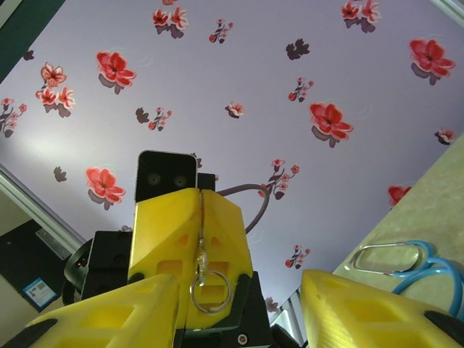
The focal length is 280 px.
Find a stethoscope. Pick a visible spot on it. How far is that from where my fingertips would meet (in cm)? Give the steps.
Where the fingertips would meet: pixel (239, 285), depth ≈ 9.3 cm
Stethoscope: pixel (415, 273), depth ≈ 41.0 cm
Ahead = object depth − fingertip depth = 41.0 − 9.3 = 31.7 cm
Right of the fingertips ≈ 26.4 cm
Down from the fingertips ≈ 10.9 cm
Distance = √(ahead² + right² + down²) = √(31.7² + 26.4² + 10.9²) = 42.7 cm
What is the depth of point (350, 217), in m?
0.689
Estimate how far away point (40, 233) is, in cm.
79.7
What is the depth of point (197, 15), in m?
0.705
